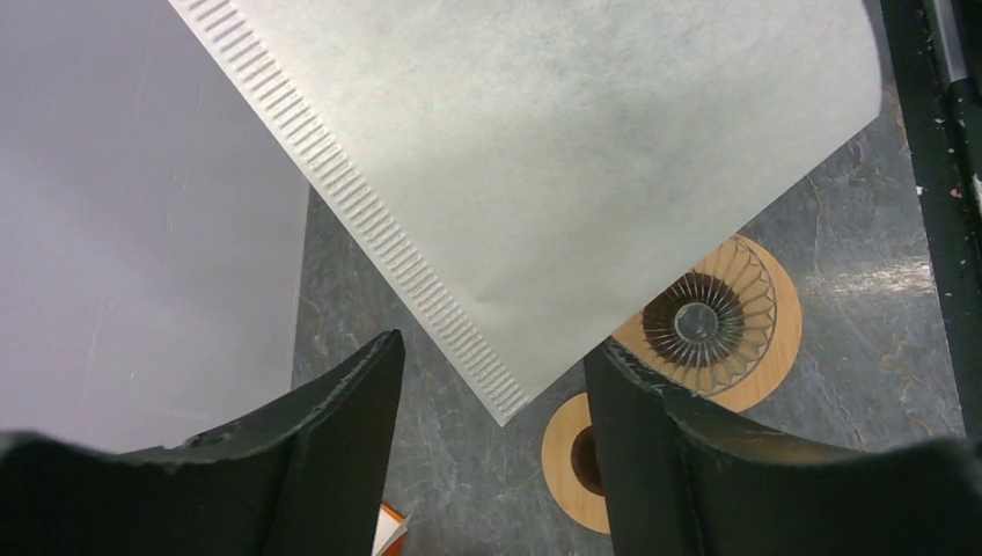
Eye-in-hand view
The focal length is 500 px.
> The paper at (571, 136) — how far ahead of the fingertips along the approach axis?
5 mm.
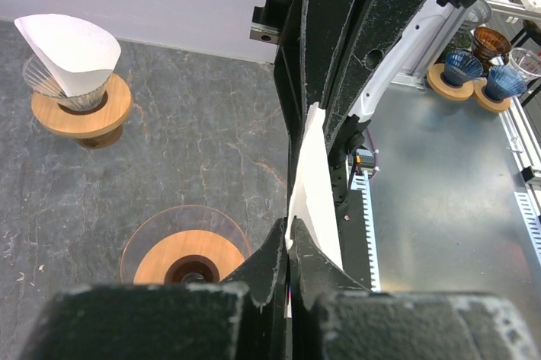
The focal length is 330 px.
> The paper at (78, 49) — how far ahead of the fingertips along the approach axis?
(A) 151 mm
(B) 917 mm
(C) 275 mm
(D) 502 mm
(C)
